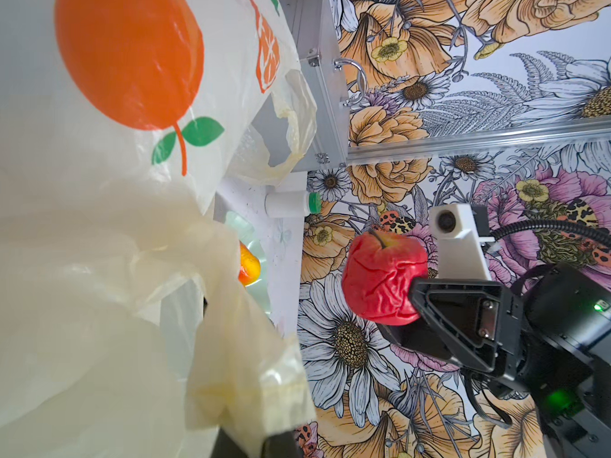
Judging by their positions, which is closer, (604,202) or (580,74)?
(580,74)

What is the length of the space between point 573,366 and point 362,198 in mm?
664

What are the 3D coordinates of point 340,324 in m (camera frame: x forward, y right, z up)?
(0.865, 0.086, -0.240)

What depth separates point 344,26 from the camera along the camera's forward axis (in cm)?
58.0

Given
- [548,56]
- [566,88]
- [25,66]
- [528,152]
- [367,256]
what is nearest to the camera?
[25,66]

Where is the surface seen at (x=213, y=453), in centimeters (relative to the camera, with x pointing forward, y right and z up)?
(6.5, -2.0, -4.5)

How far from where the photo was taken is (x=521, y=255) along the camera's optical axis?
81.2 centimetres

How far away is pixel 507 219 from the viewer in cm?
84.0

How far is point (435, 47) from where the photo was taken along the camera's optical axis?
0.632 m

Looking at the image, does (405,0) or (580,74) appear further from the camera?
(580,74)

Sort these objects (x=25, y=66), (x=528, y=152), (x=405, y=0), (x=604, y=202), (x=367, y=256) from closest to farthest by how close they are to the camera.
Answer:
1. (x=25, y=66)
2. (x=367, y=256)
3. (x=405, y=0)
4. (x=604, y=202)
5. (x=528, y=152)

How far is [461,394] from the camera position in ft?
2.505

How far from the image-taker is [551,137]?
2.790 ft

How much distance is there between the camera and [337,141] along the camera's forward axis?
547mm

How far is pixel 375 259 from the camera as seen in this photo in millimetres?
261

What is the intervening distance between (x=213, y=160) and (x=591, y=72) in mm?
870

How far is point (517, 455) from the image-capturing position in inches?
28.17

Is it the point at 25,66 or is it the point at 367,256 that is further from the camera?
the point at 367,256

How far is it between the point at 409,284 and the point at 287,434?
0.204 metres

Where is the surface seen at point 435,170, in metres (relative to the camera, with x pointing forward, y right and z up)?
(0.919, 0.355, 0.160)

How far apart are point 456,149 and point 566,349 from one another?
68.8 cm

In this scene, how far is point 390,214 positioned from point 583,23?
49.8cm

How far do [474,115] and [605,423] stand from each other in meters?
0.685
